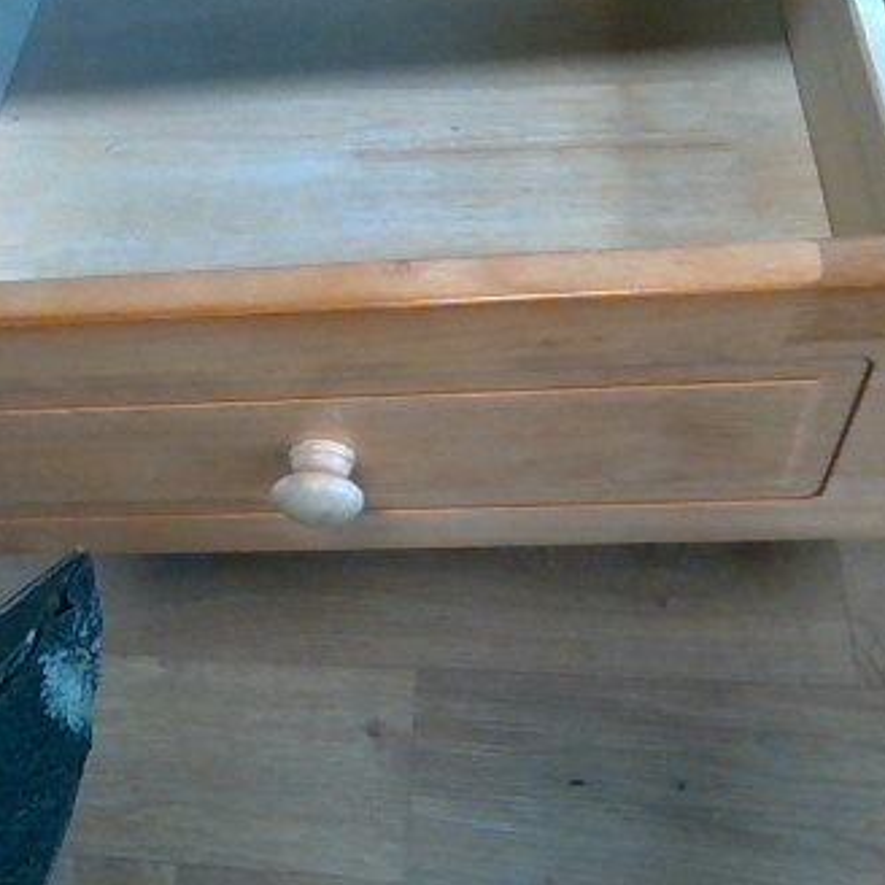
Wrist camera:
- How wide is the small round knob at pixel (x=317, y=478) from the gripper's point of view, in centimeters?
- Probably around 2.2 centimeters.
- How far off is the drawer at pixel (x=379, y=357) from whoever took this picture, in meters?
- About 0.263 meters.
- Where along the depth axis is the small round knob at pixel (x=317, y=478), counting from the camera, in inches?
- 11.8 inches or so.
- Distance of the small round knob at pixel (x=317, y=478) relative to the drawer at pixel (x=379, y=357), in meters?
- The distance is about 0.053 meters.
